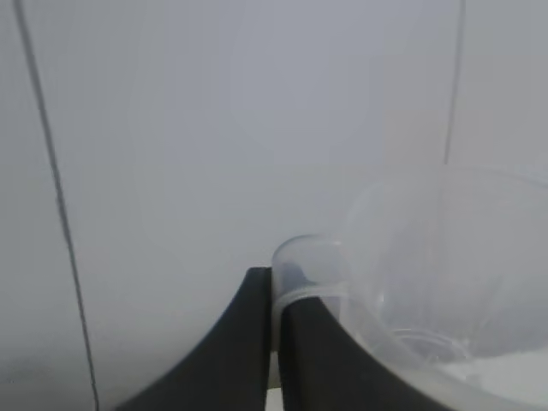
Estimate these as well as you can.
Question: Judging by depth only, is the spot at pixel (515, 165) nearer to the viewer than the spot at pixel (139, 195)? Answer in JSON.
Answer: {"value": false}

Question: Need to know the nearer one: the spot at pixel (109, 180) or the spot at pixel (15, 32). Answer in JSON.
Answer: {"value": "spot at pixel (15, 32)"}

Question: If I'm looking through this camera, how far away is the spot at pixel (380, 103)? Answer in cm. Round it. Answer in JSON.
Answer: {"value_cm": 46}

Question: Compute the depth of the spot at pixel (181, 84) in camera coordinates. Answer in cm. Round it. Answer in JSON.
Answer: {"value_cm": 41}

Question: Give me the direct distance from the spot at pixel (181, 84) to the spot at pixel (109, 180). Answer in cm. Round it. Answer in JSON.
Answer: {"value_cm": 11}

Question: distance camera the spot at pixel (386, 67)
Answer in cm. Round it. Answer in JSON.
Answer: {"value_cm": 45}

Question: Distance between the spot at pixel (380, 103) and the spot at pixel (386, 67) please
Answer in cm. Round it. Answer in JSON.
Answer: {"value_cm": 4}

